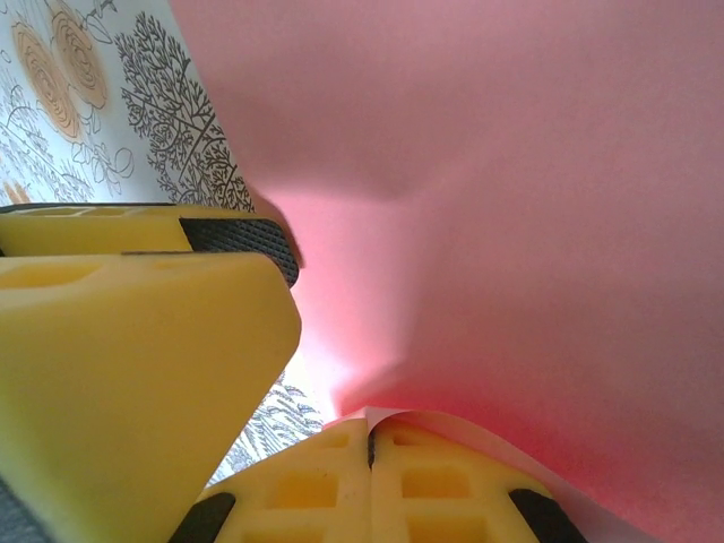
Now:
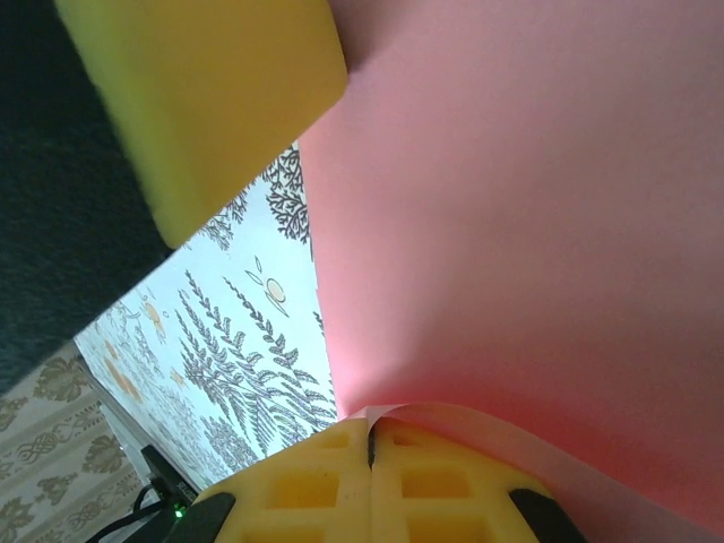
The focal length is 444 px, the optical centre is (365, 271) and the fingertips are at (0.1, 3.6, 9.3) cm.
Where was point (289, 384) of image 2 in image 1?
[283, 400]
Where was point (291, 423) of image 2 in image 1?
[292, 439]
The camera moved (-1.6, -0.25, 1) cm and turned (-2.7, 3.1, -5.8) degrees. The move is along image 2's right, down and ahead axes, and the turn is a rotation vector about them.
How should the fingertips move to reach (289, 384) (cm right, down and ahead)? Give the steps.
Same point in image 1: (283, 400)
Lens distortion: small
Without the rotation = (283, 400) rotated by (2.7, -3.1, 5.8) degrees = (247, 369)
Disparity in x = 247 - 289 = -42 px
Pixels from centre = 247 - 365 = -118 px
Depth = (focal length * move right - pixels from centre * move ahead) / disparity = (444 * (-1.6) - (-118) * 1) / (-42) = (-710.4 - (-118)) / (-42) = -592.4 / (-42) = 14.1 cm
Right of the camera = (x - centre x) * depth / focal length = (289 - 365) * 14.1 / 444 = -2.4 cm
Down from the camera = (y - centre y) * depth / focal length = (384 - 271) * 14.1 / 444 = 3.6 cm
From the fingertips = (right, down, depth) - fingertips = (-2.4, 3.6, 14.1) - (0.1, 3.6, 9.3) = (-2.5, 0.0, 4.8) cm
Is that point where the fingertips would close? no
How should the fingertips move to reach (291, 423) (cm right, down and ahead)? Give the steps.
Same point in image 1: (292, 439)
Lens distortion: small
Without the rotation = (292, 439) rotated by (2.7, -3.1, 5.8) degrees = (253, 408)
Disparity in x = 253 - 291 = -38 px
Pixels from centre = 253 - 365 = -112 px
Depth = (focal length * move right - pixels from centre * move ahead) / disparity = (444 * (-1.6) - (-112) * 1) / (-38) = (-710.4 - (-112)) / (-38) = -598.4 / (-38) = 15.7 cm
Right of the camera = (x - centre x) * depth / focal length = (291 - 365) * 15.7 / 444 = -2.6 cm
Down from the camera = (y - centre y) * depth / focal length = (423 - 271) * 15.7 / 444 = 5.4 cm
From the fingertips = (right, down, depth) - fingertips = (-2.6, 5.4, 15.7) - (0.1, 3.6, 9.3) = (-2.7, 1.8, 6.4) cm
Is that point where the fingertips would close? no
